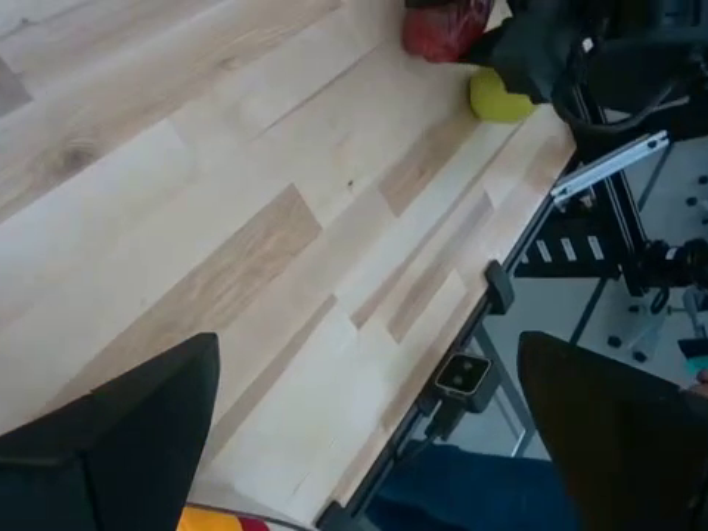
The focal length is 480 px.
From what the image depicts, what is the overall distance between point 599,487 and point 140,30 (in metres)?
0.334

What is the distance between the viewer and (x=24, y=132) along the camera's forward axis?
252mm

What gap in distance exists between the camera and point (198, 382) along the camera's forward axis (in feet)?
0.292

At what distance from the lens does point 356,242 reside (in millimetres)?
410

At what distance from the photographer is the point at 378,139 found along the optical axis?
432 millimetres

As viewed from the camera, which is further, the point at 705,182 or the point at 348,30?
the point at 705,182

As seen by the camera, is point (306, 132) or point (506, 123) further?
point (506, 123)

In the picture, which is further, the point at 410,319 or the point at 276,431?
the point at 410,319

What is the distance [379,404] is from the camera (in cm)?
42.2

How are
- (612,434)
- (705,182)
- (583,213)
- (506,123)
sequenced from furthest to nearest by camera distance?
1. (705,182)
2. (583,213)
3. (506,123)
4. (612,434)

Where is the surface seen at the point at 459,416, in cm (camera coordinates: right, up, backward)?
(9.4, -13.6, -43.2)

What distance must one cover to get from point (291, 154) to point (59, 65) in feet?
0.530

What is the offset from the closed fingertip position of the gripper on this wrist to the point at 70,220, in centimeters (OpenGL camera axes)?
(-16.8, 4.6, -15.6)

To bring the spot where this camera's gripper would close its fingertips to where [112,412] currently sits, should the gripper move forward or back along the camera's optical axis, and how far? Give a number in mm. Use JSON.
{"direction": "back", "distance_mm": 44}

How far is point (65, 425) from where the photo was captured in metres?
0.061

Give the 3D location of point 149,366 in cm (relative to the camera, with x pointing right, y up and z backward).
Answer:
(-3.7, -1.8, -8.3)

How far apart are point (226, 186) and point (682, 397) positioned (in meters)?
0.302

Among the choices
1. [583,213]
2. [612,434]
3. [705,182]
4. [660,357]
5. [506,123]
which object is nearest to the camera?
[612,434]

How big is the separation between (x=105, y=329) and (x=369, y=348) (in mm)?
216

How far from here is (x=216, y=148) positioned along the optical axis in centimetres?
32.7

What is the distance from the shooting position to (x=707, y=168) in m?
3.968

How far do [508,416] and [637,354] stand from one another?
149.6 centimetres

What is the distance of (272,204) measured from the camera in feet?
1.169

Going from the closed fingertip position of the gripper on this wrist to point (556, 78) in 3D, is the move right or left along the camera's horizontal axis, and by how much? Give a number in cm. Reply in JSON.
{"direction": "right", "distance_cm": 14.6}

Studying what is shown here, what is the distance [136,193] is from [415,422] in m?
0.314

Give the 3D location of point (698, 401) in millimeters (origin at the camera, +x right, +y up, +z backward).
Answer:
(52, -21, -74)

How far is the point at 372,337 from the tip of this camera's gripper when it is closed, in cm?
31.3
